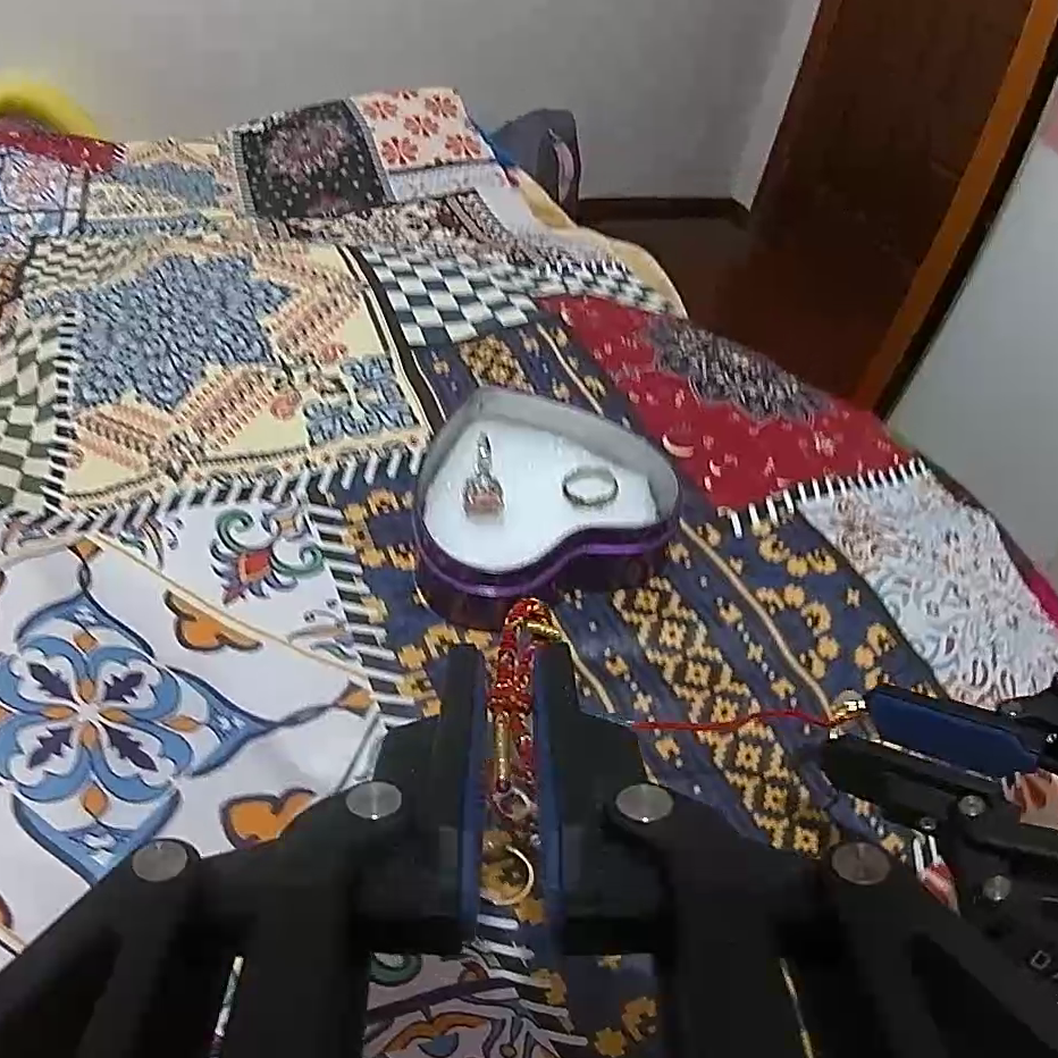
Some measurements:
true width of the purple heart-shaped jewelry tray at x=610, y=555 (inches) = 3.6
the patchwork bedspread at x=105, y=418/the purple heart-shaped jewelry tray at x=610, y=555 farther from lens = patchwork bedspread
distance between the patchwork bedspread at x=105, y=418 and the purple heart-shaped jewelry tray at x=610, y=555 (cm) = 23.8
